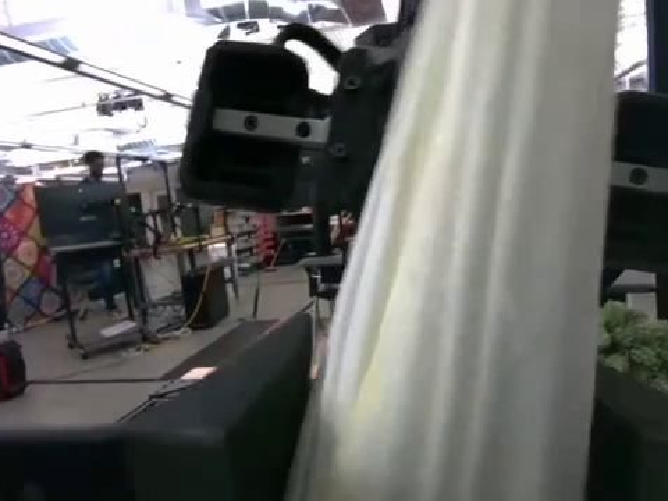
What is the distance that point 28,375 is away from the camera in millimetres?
3492

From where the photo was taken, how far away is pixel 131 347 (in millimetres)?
3861

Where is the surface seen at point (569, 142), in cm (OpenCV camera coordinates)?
(3.7, -1.7, 6.8)

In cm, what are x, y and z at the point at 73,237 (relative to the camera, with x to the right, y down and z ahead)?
(-207.7, -10.4, 371.5)

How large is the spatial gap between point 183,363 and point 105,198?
5.107 ft

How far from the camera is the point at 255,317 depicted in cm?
409.9

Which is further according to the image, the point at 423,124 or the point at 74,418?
the point at 74,418

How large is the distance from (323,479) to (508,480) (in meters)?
0.028

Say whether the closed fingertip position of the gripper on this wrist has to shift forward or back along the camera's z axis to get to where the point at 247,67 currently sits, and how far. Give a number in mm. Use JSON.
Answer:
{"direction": "forward", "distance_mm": 62}

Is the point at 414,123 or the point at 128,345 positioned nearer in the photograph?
the point at 414,123

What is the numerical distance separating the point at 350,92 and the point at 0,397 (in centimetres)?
380.8

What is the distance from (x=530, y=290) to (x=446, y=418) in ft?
0.075

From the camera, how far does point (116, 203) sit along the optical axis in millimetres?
3855

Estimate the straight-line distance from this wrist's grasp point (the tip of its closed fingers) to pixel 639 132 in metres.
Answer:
0.118

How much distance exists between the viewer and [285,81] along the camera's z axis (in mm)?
171

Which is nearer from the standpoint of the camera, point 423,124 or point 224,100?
point 423,124

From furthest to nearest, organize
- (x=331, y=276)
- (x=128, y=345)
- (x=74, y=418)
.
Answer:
(x=128, y=345)
(x=74, y=418)
(x=331, y=276)

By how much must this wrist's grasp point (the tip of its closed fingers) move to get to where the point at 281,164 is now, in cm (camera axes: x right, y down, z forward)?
(-3.6, -5.2, 6.2)

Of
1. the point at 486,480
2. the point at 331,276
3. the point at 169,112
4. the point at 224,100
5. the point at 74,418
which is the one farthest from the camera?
the point at 169,112

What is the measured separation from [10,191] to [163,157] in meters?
1.385

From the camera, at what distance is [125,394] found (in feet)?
9.496

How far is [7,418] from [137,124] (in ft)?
10.080

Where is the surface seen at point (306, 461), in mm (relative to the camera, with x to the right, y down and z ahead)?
(-4, 35, 75)

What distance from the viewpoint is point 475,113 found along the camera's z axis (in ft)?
0.230

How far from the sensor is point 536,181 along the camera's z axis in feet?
0.220

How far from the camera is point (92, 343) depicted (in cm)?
371.6

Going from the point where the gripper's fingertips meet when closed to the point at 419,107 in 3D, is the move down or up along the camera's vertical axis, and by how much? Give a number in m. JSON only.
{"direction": "up", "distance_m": 0.044}
